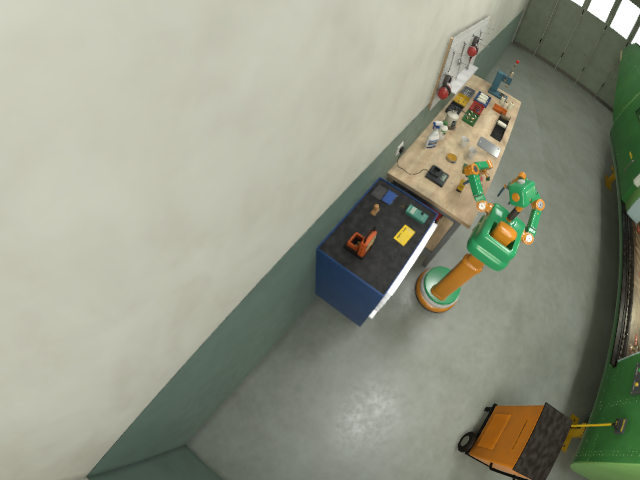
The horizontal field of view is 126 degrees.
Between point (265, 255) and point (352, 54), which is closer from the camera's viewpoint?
point (352, 54)

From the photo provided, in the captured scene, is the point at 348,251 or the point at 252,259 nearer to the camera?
the point at 252,259

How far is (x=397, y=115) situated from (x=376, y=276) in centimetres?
89.2

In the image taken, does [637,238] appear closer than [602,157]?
Yes

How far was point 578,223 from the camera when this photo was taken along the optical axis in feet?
9.71

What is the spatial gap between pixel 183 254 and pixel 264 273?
0.56 m

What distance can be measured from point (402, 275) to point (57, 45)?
1.67m

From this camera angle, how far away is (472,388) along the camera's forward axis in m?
2.09

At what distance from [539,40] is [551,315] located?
8239 mm

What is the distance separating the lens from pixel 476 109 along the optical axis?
245.3 centimetres

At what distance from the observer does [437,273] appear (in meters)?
2.39

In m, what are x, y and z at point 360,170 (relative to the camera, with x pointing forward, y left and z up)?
(1.489, -0.212, 0.364)

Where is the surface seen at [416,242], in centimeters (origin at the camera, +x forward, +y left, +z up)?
(166.5, -57.2, -1.5)

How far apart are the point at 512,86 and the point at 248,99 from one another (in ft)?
21.02

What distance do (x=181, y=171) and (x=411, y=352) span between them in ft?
7.54

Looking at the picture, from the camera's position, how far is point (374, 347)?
2283 millimetres

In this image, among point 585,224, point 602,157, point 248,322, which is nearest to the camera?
point 248,322

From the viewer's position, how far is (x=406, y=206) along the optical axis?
1.76 m

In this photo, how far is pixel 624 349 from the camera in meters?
1.42

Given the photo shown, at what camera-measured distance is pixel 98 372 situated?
591mm

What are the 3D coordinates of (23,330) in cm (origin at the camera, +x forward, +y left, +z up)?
(33.3, 57.2, -17.4)

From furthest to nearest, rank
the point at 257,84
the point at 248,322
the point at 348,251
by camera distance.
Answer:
1. the point at 348,251
2. the point at 248,322
3. the point at 257,84

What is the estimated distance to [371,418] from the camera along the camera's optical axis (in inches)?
78.80
